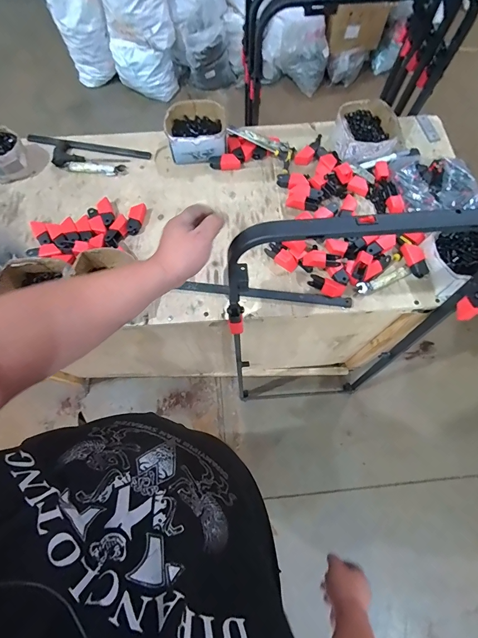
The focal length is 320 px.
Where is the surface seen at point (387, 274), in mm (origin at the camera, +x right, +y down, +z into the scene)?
(358, -108, 782)

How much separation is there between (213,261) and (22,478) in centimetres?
62.6

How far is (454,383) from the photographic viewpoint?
155.8 cm

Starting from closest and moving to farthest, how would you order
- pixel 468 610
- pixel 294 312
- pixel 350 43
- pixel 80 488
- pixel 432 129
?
pixel 80 488 < pixel 294 312 < pixel 432 129 < pixel 468 610 < pixel 350 43

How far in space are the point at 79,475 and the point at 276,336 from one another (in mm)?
747

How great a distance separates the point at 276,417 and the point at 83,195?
1073 mm

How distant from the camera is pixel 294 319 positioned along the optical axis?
783mm

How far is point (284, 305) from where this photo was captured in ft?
2.490

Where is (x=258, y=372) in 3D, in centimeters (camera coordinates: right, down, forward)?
(8.4, 22.5, 137.1)

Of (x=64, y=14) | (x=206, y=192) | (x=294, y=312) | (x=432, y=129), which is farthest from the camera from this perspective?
(x=64, y=14)

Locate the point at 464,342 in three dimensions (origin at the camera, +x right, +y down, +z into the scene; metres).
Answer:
(1.107, 0.113, 1.588)

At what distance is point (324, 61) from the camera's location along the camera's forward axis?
2165mm

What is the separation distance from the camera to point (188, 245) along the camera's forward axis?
427mm

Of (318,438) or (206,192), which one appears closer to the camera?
(206,192)

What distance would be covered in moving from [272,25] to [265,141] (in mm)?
1840

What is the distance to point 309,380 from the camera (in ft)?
4.658

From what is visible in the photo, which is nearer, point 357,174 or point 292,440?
point 357,174

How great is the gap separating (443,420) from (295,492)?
31.20 inches

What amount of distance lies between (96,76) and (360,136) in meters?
2.033

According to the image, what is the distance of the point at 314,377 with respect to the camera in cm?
141.3

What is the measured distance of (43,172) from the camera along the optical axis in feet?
2.964

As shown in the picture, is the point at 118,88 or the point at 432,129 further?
the point at 118,88

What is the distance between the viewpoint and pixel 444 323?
1.638 metres
